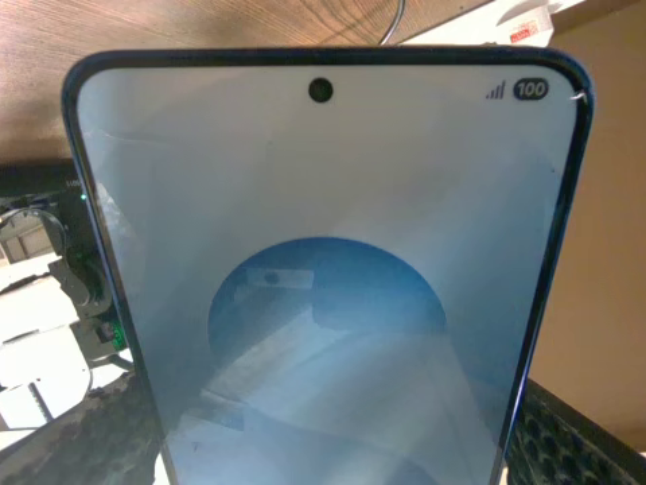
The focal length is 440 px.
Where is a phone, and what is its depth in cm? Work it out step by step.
Location: (331, 186)
Edge pixels: (105, 266), (553, 266)
Apparent size = 553 - 105 = 448 px
Real size ≈ 7.5 cm
Distance = focal length · real size / apparent size = 440 · 7.5 / 448 = 7.4 cm
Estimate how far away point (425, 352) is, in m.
0.079
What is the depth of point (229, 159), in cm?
6.6
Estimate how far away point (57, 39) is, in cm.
23.1
